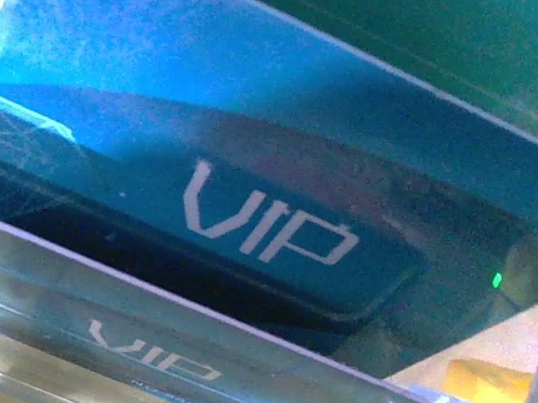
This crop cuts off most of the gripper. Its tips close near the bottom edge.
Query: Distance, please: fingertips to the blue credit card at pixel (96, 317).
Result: roughly 3.6 cm
